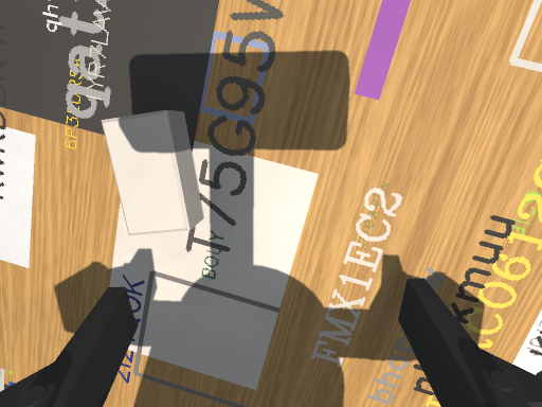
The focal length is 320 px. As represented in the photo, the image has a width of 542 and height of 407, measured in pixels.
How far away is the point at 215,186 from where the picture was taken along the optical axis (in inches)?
5.18

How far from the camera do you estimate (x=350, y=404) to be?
14.8 centimetres

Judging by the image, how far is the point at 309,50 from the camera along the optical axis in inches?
4.53

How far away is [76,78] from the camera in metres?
0.13

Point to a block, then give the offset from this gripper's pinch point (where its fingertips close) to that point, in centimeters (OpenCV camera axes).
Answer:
[154,172], offset (-4.1, -4.6, 0.4)

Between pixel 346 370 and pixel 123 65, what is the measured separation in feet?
0.52

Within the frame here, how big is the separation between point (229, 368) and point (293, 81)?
0.13 metres

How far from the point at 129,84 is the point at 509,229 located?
156mm

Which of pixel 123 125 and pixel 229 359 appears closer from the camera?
pixel 123 125

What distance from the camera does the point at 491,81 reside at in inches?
4.33

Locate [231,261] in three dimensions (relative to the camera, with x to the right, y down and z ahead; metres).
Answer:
(-0.017, 0.025, 0.139)

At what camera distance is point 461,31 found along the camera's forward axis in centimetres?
10.8

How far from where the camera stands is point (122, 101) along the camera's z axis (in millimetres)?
128

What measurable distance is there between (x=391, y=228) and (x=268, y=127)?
62 mm

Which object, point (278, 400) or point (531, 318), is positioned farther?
point (278, 400)

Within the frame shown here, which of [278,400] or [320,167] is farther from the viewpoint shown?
[278,400]

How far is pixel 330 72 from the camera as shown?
4.57 inches

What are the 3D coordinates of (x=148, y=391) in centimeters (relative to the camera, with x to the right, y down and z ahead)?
(-6.2, 9.5, 16.2)
